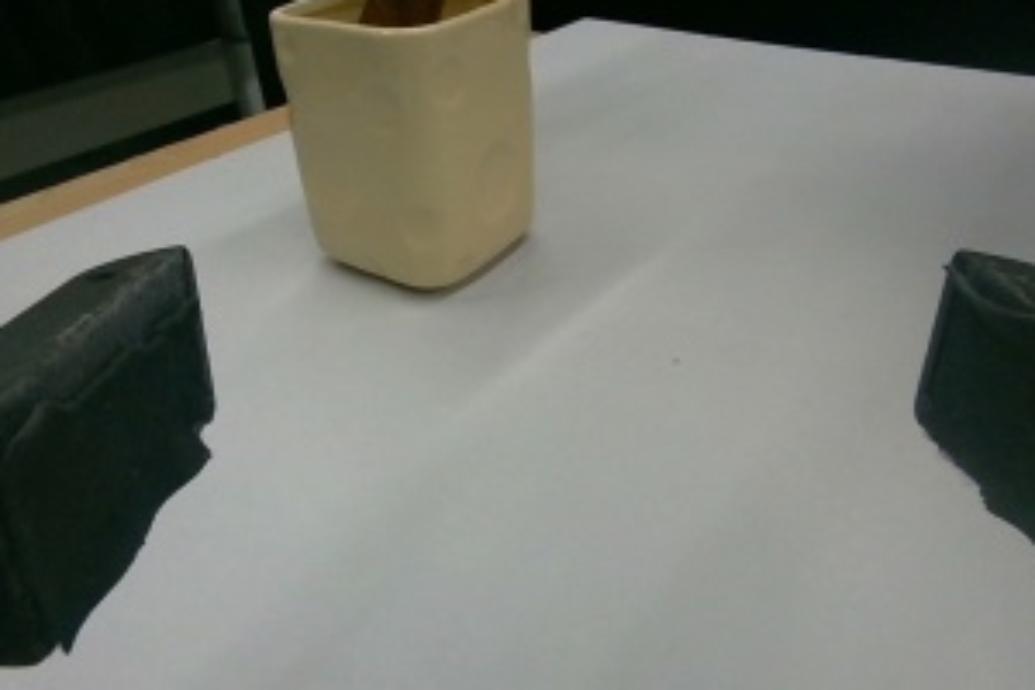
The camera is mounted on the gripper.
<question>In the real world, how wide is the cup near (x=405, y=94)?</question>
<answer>It's about 97 mm across.</answer>
